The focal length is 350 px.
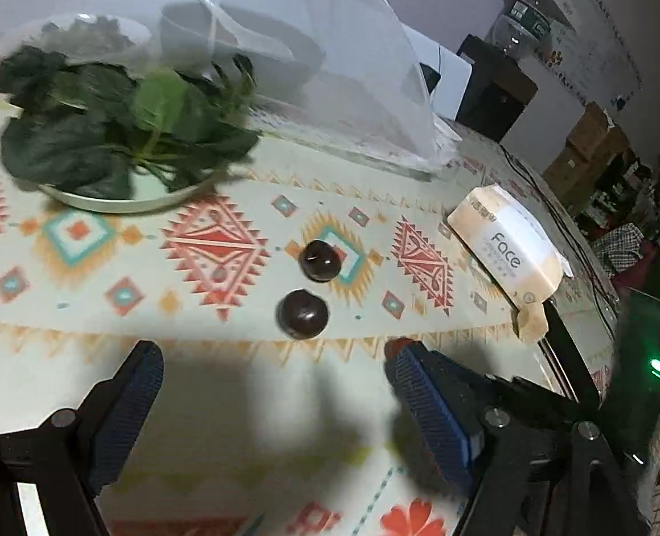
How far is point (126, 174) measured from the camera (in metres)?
0.19

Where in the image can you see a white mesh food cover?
(227,7)

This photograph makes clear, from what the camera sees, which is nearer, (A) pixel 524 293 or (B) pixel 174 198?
(B) pixel 174 198

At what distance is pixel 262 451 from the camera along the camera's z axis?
0.16m

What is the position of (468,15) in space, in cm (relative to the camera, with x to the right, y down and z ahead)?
(68.5, -112.5, 120.3)

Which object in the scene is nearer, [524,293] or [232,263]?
[232,263]

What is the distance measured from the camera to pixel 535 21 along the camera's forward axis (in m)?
1.05

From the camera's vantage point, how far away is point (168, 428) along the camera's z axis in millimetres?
143

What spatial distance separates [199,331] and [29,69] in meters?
0.23

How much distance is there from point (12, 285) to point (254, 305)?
0.15 m

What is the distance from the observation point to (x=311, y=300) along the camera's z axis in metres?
0.20

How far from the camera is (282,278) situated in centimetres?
22.9

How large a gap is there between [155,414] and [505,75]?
1.65 meters

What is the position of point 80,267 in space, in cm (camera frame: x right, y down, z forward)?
(-14.2, 0.1, 16.4)

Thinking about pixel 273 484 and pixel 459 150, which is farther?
pixel 459 150

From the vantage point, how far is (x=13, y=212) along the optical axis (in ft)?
0.51

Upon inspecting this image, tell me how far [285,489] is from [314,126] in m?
0.32

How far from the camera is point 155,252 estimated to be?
0.641 ft
